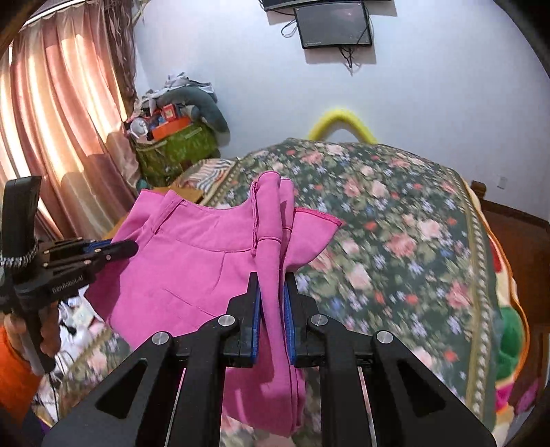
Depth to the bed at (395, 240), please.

It's about 36.2 cm away.

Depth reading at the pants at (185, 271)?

It's about 17.3 cm away.

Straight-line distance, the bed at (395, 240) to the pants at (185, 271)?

~37.3 cm

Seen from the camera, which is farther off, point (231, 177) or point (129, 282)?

The more distant is point (231, 177).

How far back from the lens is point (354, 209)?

47.6 cm.

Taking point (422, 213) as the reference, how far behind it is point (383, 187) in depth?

9.0 cm.

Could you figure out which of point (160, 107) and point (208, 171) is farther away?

I'd go with point (160, 107).

